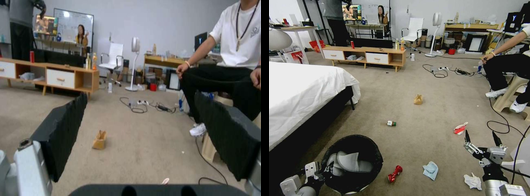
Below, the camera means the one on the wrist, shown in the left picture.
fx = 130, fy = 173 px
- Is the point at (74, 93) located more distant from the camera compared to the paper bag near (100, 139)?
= yes
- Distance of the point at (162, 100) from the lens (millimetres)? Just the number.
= 2825
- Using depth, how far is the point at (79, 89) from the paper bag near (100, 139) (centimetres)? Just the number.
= 114.7
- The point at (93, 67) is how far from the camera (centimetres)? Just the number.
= 211.8
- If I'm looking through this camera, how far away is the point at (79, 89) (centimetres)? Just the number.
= 200.4
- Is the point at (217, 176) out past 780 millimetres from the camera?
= yes
